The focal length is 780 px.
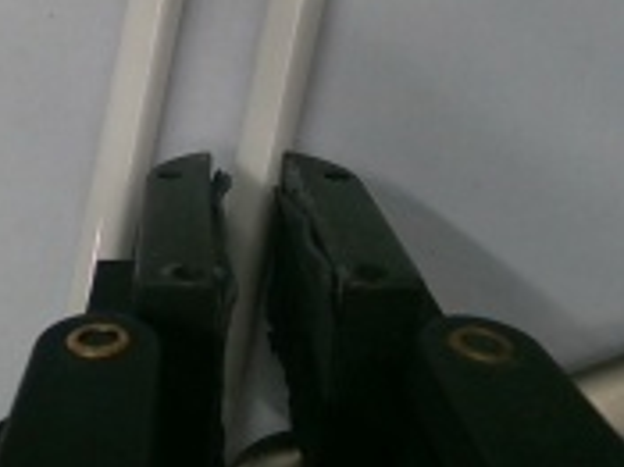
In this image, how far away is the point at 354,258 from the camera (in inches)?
2.99

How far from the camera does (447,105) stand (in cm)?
11.6

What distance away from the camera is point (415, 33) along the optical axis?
4.59 inches

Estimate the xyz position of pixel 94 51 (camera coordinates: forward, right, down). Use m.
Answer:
(0.112, -0.033, -0.027)

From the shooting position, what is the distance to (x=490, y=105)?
0.383 feet

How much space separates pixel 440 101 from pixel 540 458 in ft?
0.217

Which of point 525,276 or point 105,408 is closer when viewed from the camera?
point 105,408

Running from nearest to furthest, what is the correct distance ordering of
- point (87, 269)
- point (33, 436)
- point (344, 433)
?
point (33, 436) < point (344, 433) < point (87, 269)

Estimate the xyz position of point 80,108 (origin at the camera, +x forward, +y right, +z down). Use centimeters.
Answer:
(11.1, -3.5, -1.9)

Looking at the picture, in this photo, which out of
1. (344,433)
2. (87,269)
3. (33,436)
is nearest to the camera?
(33,436)

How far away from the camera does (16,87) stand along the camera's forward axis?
4.35 inches

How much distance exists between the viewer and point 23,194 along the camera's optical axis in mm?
110

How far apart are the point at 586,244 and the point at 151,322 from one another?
69 millimetres

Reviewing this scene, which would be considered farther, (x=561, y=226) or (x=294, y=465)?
(x=561, y=226)

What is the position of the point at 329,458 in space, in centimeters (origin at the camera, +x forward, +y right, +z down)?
(7.8, 0.1, 2.1)

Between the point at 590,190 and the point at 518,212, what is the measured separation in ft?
0.034

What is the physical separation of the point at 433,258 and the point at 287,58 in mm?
35

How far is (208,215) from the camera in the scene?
8.3cm

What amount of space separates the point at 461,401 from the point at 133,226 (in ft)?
0.194

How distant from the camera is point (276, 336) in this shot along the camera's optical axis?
0.303 ft

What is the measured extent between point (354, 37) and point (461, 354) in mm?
60

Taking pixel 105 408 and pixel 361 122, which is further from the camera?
pixel 361 122

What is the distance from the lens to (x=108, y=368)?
6.4 centimetres
